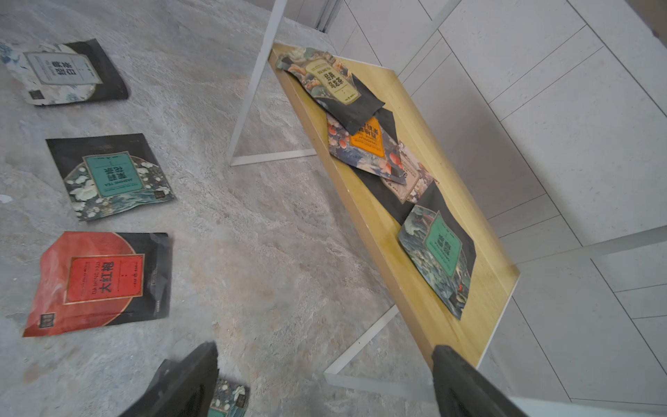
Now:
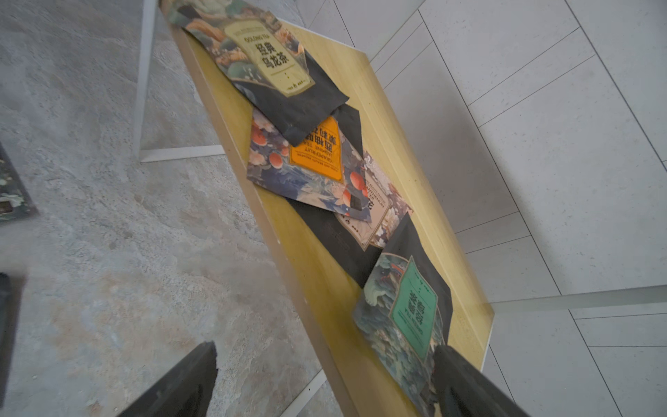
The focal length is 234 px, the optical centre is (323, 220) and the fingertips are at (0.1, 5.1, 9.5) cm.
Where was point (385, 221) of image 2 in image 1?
[416, 186]
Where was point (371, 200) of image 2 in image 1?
[406, 172]
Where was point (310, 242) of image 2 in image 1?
[366, 193]
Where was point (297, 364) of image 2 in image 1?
[348, 322]
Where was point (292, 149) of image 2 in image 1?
[351, 137]
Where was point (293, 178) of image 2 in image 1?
[353, 154]
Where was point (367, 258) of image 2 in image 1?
[405, 208]
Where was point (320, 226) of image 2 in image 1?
[372, 185]
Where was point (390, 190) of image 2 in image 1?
[419, 167]
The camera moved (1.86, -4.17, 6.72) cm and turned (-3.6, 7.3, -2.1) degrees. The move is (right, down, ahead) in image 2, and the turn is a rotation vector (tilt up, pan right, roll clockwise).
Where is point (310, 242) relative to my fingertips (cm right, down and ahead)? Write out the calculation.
In image 1: (366, 193)
Lens distortion: small
Corrected for the turn = (366, 193) rotated by (3.6, -7.3, 2.1) degrees = (337, 180)
Disparity in y = 180 - 242 = -62 px
Pixels from centre = 180 - 220 = -40 px
Depth = (focal length * move down - pixels from centre * move ahead) / disparity = (234 * (-4.17) - (-40) * 6.72) / (-62) = (-975.78 - (-268.8)) / (-62) = -706.98 / (-62) = 11.4 cm
Right of the camera = (x - centre x) * depth / focal length = (310 - 323) * 11.4 / 234 = -0.6 cm
Down from the camera = (y - centre y) * depth / focal length = (242 - 220) * 11.4 / 234 = 1.1 cm
Offset = (right, down, depth) - fingertips = (-0.6, 1.1, 11.4) - (0.1, 5.1, 9.5) = (-0.7, -4.0, 1.9) cm
Between the fingers? no
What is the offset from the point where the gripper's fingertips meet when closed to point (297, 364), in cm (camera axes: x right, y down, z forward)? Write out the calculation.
In image 1: (348, 322)
Lens distortion: small
Corrected for the turn = (348, 322) rotated by (3.6, -7.3, 2.1) degrees = (314, 305)
Disparity in y = 305 - 364 = -59 px
Pixels from centre = 305 - 220 = 85 px
Depth = (focal length * move down - pixels from centre * move ahead) / disparity = (234 * (-4.17) - 85 * 6.72) / (-59) = (-975.78 - 571.2) / (-59) = -1546.98 / (-59) = 26.2 cm
Right of the camera ≈ -2.9 cm
Down from the camera ≈ 14.9 cm
Offset = (right, down, depth) - fingertips = (-2.9, 14.9, 26.2) - (0.1, 5.1, 9.5) = (-3.0, 9.8, 16.7) cm
Between the fingers? no
